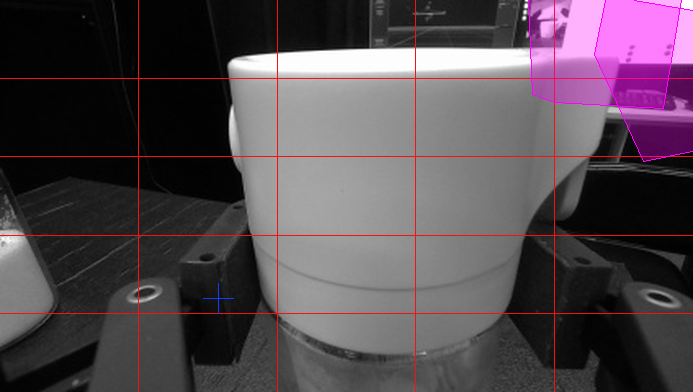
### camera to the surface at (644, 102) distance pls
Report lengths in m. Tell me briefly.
It's 1.25 meters away.

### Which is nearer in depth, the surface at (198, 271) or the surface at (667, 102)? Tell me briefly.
The nearer one is the surface at (198, 271).

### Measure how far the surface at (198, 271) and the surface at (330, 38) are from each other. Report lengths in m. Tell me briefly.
My estimate is 2.35 meters.

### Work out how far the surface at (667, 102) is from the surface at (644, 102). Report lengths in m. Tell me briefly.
~0.07 meters

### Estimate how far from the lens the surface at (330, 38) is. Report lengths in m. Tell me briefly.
It's about 2.20 meters away.

